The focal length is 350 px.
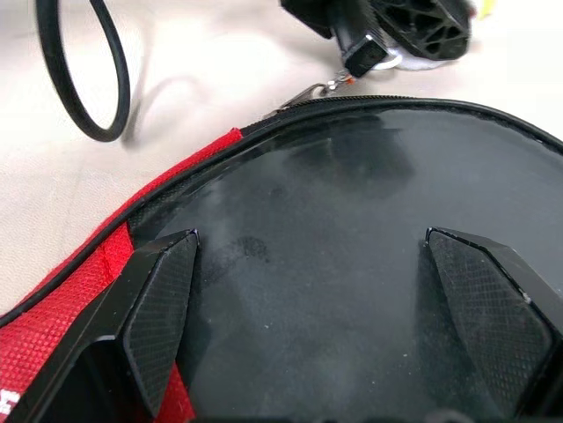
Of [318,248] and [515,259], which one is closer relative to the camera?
[515,259]

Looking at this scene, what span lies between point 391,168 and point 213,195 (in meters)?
0.064

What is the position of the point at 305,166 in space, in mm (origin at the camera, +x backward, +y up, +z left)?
(-123, 16, -10)

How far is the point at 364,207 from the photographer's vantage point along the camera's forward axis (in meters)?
0.115

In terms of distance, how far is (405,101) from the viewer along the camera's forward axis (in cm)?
14.1

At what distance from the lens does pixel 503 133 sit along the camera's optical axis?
137 mm

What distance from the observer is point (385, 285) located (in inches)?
3.97

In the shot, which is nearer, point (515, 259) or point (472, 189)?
point (515, 259)

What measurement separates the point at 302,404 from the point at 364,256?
45 mm

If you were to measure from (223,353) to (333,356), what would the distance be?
2.8cm

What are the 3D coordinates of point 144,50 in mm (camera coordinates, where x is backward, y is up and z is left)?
(-181, 85, 69)

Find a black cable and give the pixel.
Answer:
(62, 79)

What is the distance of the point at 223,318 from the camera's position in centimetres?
9.4

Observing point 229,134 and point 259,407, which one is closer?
point 259,407

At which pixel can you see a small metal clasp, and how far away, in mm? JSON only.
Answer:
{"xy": [321, 88], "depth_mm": 163}

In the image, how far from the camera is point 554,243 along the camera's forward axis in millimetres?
111

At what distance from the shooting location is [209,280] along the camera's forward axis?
0.099 metres

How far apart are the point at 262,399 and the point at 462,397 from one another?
49 mm

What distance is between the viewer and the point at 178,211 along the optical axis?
0.361 feet
